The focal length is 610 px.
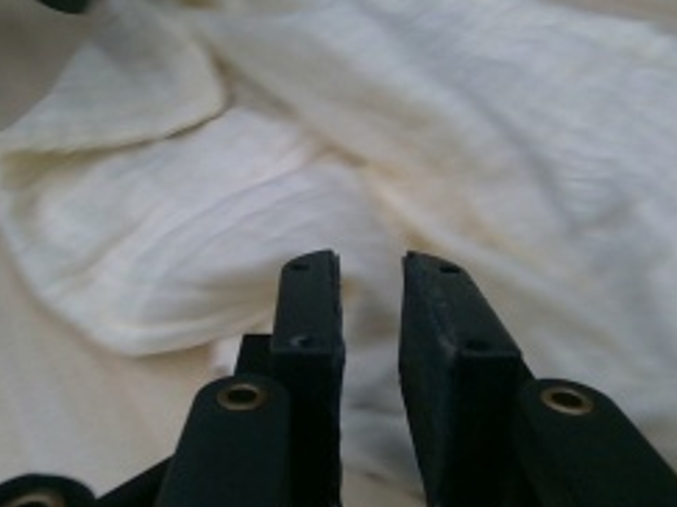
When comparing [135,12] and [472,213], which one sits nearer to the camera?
[472,213]

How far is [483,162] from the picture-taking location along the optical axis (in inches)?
6.26

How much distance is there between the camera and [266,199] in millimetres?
159

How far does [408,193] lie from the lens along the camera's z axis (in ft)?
0.534

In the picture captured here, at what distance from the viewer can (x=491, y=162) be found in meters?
0.159

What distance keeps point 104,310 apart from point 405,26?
0.494 ft

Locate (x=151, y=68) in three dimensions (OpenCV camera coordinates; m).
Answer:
(-0.067, -0.066, 0.213)

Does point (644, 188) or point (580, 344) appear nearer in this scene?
point (580, 344)

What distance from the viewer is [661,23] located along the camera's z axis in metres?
0.220

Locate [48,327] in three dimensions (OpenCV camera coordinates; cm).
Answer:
(-8.0, 2.0, 16.4)

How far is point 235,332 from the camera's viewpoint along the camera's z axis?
0.155 meters

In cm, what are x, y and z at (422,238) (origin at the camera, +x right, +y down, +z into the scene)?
(2.3, -0.4, 17.3)

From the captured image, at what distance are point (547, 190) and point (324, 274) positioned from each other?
0.337 ft

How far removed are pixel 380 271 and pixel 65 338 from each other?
87mm

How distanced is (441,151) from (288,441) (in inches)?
4.43

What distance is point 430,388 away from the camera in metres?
0.081

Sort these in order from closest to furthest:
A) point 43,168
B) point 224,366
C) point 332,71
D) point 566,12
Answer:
point 224,366
point 332,71
point 43,168
point 566,12

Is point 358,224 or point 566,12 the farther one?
point 566,12

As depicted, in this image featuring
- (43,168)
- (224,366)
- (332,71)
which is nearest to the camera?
(224,366)

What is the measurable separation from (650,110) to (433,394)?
15.8cm

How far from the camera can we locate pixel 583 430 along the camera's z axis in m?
0.064

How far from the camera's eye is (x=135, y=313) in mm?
152

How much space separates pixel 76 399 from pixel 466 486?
112 mm
